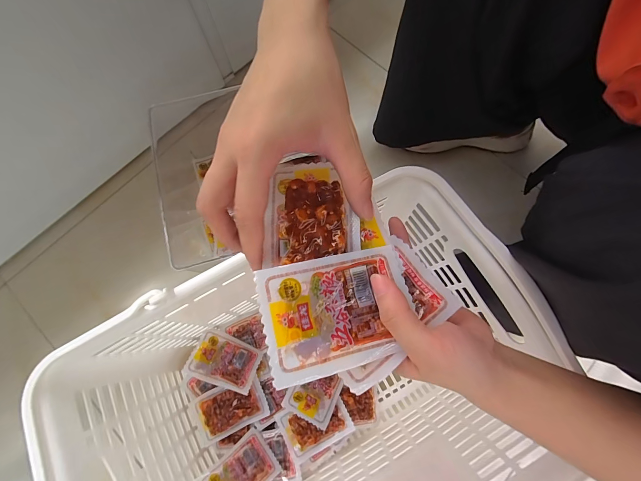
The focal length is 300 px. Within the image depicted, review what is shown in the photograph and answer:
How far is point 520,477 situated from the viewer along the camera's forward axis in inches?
10.34

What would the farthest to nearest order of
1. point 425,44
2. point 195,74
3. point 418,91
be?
point 195,74, point 418,91, point 425,44

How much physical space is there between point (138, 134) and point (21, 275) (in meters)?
0.314

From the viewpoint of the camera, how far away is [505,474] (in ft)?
0.890

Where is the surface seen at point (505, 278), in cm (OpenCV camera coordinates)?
(17.3, 3.6, 28.0)

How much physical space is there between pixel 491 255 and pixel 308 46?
0.241 metres

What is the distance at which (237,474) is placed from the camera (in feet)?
1.253

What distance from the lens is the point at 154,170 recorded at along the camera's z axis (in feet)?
1.850

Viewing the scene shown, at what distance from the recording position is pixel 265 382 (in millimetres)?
431

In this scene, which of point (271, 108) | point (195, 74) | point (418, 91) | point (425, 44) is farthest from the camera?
point (195, 74)

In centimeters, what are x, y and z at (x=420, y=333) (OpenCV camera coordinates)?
(5.7, 5.2, 16.9)

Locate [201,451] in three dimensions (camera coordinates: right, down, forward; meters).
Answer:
(-0.158, 0.281, 0.396)

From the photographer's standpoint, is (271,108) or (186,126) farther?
(186,126)

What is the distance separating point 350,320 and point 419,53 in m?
0.371

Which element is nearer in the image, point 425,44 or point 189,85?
point 425,44

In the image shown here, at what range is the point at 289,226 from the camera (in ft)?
0.647

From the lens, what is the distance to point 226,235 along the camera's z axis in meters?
0.197

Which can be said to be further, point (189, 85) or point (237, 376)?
point (189, 85)

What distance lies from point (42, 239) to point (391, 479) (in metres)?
0.654

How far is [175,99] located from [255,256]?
497mm

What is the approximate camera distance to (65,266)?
511 mm

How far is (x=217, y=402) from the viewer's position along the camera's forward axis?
402 millimetres

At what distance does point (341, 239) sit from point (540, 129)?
54.5 cm
